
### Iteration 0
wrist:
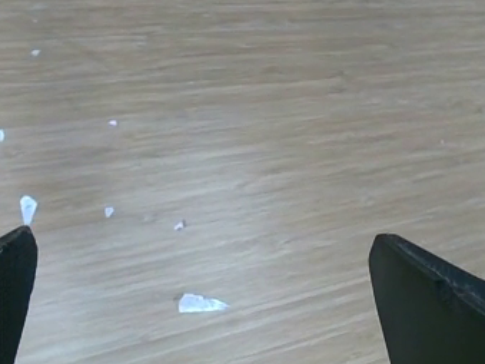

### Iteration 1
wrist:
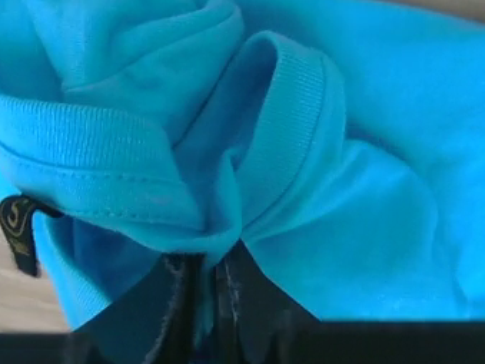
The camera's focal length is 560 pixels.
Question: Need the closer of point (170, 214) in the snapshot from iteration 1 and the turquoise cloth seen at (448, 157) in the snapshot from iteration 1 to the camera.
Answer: Point (170, 214) in the snapshot from iteration 1

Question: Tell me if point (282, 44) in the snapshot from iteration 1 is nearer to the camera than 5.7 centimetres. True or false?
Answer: False

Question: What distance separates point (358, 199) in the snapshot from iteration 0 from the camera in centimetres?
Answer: 42 centimetres

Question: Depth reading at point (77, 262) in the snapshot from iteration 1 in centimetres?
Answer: 14 centimetres

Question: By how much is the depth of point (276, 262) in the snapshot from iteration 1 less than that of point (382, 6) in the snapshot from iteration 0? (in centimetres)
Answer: 28 centimetres

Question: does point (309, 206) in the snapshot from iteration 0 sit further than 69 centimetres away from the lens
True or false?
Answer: False

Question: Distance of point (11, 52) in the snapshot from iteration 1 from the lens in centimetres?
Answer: 14 centimetres

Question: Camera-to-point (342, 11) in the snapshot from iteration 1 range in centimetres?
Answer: 15 centimetres

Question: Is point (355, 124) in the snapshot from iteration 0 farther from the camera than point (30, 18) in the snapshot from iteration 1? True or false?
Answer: True

